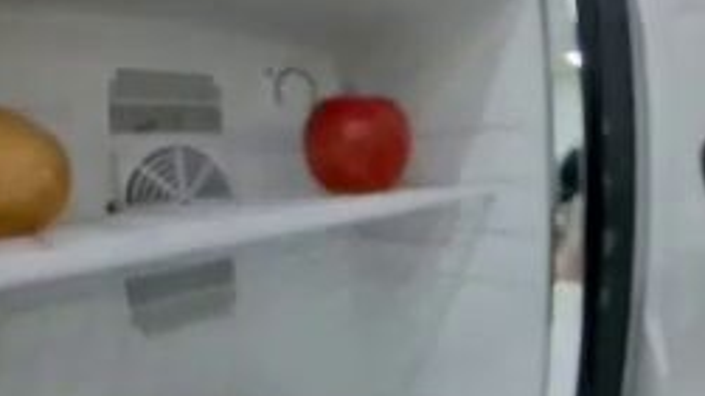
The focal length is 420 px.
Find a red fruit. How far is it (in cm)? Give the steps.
Location: (355, 139)
Opposite edges: (304, 144), (411, 144)
Span in the image = 411 - 304 = 107 px
True span: about 7.5 cm
Distance = focal length * true span / span in the image = 420 * 7.5 / 107 = 29.4 cm
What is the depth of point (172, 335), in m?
0.300
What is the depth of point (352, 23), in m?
0.348
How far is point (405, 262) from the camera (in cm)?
38.2
